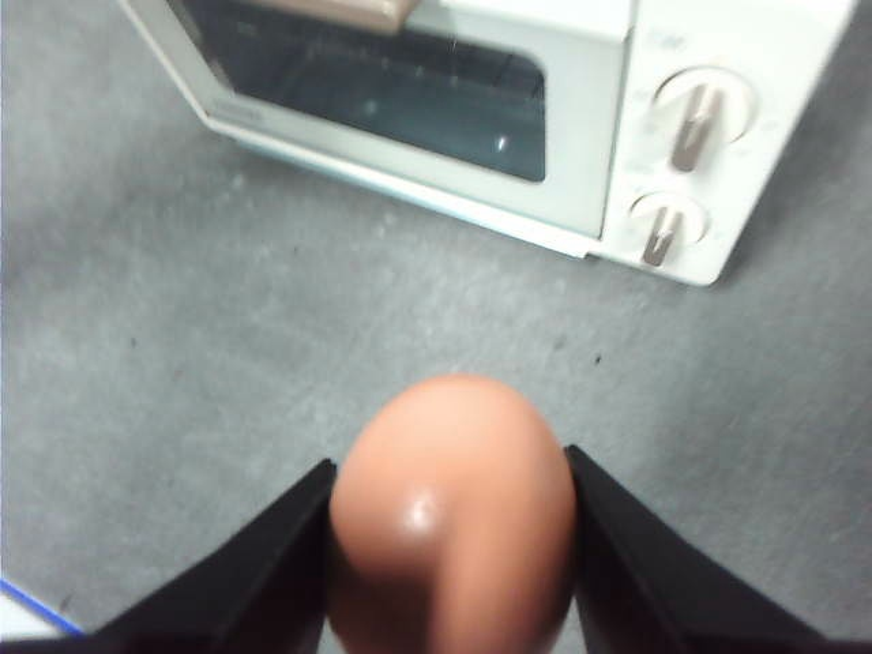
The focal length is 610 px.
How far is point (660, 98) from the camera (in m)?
0.240
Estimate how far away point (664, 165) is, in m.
0.270
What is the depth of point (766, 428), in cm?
33.0
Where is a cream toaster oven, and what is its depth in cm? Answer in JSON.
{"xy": [616, 130], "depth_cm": 27.0}
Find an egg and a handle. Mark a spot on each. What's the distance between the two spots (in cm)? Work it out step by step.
Egg: at (453, 500), depth ~ 8.7 cm
Handle: at (383, 21), depth ~ 23.6 cm
Offset in the image plane ~ 14.4 cm
Depth offset = 23.6 - 8.7 = 14.9 cm
Distance = sqrt(offset in the image plane**2 + depth offset**2) = sqrt(14.4**2 + 14.9**2) = 20.7 cm
